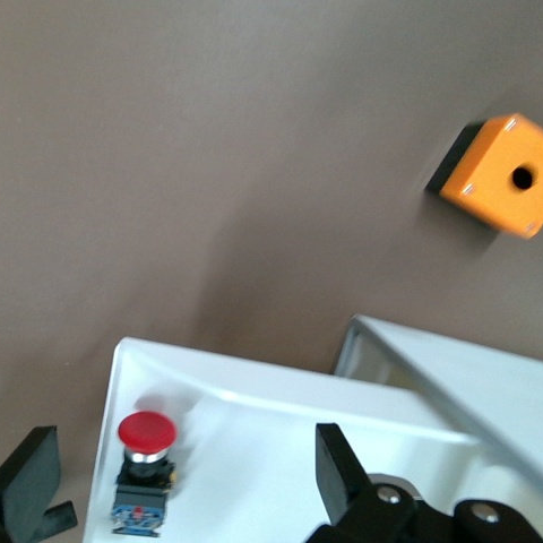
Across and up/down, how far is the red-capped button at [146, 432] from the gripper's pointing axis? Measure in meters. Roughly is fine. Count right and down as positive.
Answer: -0.03, 0.06
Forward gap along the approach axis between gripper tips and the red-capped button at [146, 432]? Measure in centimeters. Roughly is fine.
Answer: 11
